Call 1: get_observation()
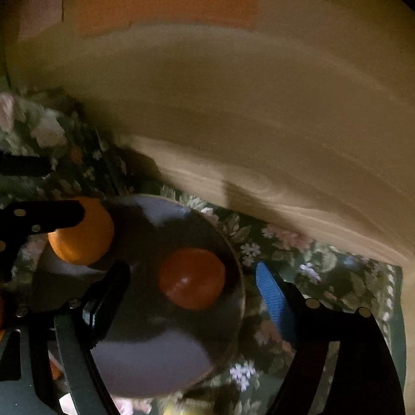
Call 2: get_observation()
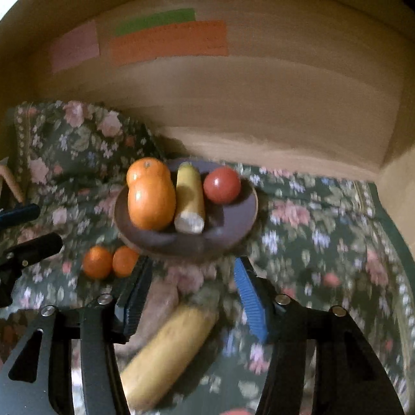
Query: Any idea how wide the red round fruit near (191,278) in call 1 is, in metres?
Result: 0.051 metres or so.
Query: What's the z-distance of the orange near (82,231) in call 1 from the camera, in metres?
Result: Its depth is about 0.145 metres.
